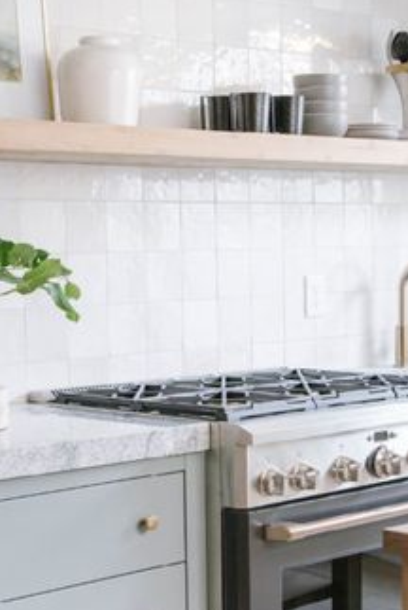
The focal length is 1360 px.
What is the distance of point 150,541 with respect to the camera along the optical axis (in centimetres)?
269

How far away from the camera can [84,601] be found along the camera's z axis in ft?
8.44

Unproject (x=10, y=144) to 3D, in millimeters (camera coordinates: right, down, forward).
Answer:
(-408, -337, 2878)

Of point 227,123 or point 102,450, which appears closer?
point 102,450

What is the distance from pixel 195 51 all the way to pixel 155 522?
4.83 ft

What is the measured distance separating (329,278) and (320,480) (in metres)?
1.19

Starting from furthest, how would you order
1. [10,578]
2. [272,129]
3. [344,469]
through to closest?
[272,129] → [344,469] → [10,578]

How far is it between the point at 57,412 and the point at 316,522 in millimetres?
628

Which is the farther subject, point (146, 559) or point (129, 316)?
point (129, 316)

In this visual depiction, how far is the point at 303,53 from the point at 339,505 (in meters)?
1.51

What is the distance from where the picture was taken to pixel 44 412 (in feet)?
9.90

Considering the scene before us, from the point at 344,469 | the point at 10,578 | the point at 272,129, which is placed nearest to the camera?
the point at 10,578

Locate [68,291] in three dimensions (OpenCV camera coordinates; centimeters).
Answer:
(-28, -3, 283)

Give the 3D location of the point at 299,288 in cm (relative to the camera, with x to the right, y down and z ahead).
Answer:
(27, -5, 389)

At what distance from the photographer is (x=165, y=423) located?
277 centimetres

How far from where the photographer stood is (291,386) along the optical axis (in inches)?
127

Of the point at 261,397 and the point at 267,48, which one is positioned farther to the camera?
the point at 267,48

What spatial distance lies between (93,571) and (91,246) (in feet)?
3.49

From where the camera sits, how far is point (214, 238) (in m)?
3.69

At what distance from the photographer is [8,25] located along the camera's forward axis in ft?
10.6

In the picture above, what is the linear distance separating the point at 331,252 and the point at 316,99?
20.9 inches

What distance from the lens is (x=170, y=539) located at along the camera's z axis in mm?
2725

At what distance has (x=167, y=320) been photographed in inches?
141
